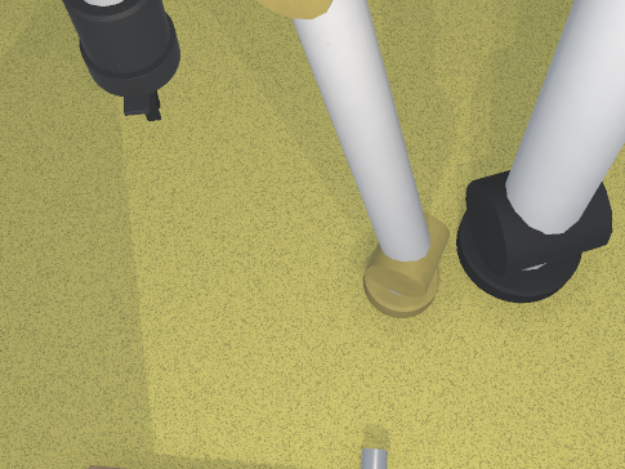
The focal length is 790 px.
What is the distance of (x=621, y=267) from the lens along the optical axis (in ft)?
3.057

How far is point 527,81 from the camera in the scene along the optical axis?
3.371ft

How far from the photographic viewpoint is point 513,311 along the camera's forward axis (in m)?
0.914

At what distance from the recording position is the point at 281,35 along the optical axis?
1.060 m

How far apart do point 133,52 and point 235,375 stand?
1.335 feet

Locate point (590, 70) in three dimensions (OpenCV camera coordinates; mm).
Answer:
(203, -120, 574)

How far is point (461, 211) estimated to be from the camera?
96.0 centimetres

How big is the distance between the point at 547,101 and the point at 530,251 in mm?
206

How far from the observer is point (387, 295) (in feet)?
2.907

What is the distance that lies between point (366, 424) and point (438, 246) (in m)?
0.215

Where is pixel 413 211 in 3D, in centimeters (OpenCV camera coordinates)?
(9.2, -2.1, 72.1)

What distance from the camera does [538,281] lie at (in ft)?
2.920

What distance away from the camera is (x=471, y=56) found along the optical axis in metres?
1.043

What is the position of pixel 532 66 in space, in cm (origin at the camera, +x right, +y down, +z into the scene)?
(29.1, -22.2, 103.6)

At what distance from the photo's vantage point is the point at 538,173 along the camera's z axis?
717 mm
